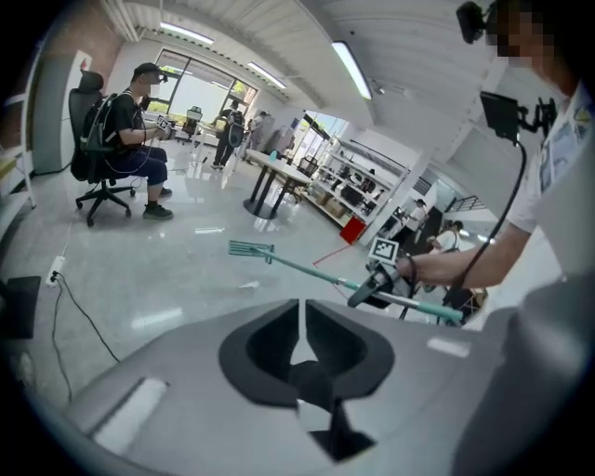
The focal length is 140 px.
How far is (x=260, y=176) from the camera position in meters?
1.808

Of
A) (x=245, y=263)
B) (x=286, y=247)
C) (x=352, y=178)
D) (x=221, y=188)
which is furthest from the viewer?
(x=352, y=178)

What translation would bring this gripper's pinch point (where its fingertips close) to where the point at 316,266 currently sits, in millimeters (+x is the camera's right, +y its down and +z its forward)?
(198, 268, 1412)

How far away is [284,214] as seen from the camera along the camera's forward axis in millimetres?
2220

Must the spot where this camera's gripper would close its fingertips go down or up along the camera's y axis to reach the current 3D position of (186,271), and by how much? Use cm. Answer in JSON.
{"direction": "down", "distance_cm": 17.7}

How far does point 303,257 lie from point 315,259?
0.170 m

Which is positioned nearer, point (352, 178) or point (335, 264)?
point (335, 264)

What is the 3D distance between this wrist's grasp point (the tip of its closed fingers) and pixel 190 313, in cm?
86.6

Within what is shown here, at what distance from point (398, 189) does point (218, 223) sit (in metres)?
3.094

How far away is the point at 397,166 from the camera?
2.071 m

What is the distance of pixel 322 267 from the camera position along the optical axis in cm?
155.5

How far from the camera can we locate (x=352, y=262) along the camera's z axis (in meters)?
2.003

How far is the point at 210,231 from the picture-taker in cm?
116.3

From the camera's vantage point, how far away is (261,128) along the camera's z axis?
3.526m

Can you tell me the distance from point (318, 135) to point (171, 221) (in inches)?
248.01

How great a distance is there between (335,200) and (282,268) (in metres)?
2.215

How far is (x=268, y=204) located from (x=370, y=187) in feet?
6.709

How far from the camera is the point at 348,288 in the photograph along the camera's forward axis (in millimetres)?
1448

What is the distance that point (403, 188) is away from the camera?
2310 mm

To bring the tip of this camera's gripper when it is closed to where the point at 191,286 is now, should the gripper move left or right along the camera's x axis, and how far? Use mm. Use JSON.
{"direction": "left", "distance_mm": 667}

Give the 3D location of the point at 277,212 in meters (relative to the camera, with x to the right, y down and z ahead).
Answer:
(-0.315, -0.385, 2.138)

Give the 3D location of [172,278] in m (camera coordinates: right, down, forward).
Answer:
(-0.780, 0.257, 0.685)

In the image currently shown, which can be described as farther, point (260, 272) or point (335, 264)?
point (335, 264)

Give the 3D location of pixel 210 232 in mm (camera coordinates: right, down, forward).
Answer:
(-786, -40, 1149)

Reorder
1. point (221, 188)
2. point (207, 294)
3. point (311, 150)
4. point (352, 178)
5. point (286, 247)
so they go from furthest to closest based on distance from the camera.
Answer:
point (311, 150)
point (352, 178)
point (221, 188)
point (286, 247)
point (207, 294)

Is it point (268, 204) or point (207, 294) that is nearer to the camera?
point (207, 294)

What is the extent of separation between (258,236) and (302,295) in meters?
0.748
